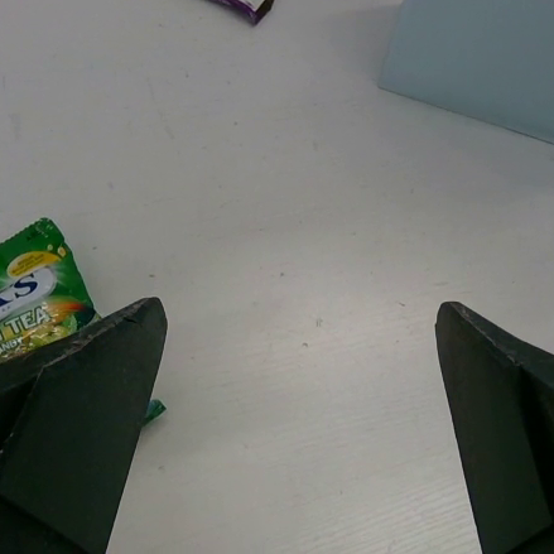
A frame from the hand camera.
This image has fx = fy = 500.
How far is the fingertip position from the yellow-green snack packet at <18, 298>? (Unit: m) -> 0.248
